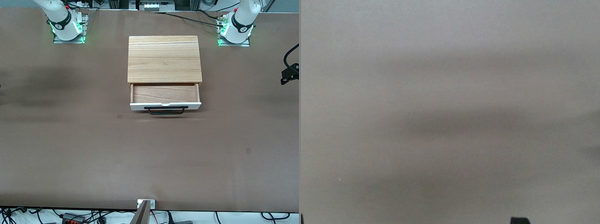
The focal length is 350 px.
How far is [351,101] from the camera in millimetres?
521

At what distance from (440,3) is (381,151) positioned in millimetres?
242

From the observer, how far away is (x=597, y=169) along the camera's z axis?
56.6 centimetres

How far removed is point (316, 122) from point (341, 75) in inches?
3.43

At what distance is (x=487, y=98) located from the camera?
527mm

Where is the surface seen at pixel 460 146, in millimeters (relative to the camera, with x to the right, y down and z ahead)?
(14, 54, 548)

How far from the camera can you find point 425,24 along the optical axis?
49.1 cm

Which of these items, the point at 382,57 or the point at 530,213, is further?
the point at 530,213

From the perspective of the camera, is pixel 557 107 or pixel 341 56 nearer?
pixel 341 56

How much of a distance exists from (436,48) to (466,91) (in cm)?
7.8

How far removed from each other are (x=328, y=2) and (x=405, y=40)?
120mm

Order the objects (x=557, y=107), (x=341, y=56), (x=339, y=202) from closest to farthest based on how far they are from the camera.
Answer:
(x=341, y=56) < (x=557, y=107) < (x=339, y=202)

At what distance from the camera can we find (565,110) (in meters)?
0.536

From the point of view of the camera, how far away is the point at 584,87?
1.728 feet

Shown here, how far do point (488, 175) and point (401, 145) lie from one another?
147mm

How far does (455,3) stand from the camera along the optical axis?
485 millimetres

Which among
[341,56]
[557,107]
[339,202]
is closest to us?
[341,56]

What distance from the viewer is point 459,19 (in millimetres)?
491

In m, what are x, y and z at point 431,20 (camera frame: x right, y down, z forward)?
(-0.028, -0.131, 0.490)

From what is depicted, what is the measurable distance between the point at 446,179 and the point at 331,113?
0.680 ft

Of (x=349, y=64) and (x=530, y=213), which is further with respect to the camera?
(x=530, y=213)

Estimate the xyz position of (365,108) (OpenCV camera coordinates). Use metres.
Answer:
(-0.130, -0.006, 0.525)

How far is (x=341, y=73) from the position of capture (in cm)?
50.8
